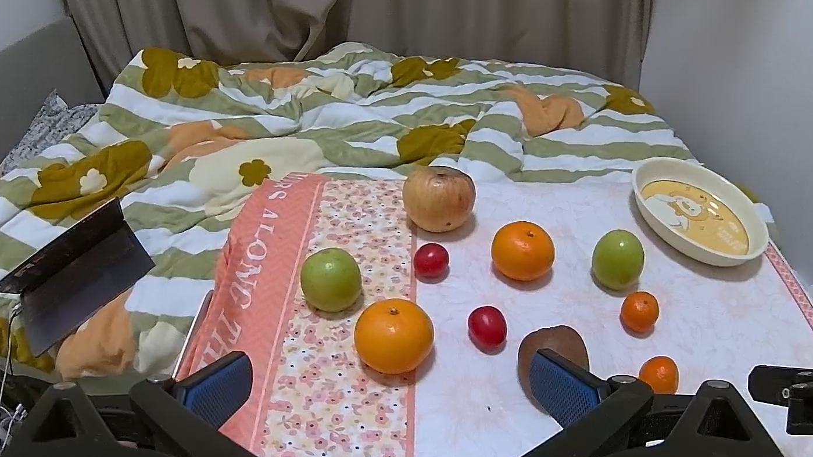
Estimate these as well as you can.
[request] From the camera's spot, on which side of the red cherry tomato located at [486, 321] should I tell someone to look for the green apple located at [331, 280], right or left?
[reply] left
[request] Which way would a fan aimed from the green apple at the red cherry tomato located at [486, 321] push the air, left or right as seen by the camera?
[reply] right
[request] Does a band rising from the image's bottom edge touch the red cherry tomato located at [486, 321] before it touches the small orange located at [522, 248]?
[reply] yes
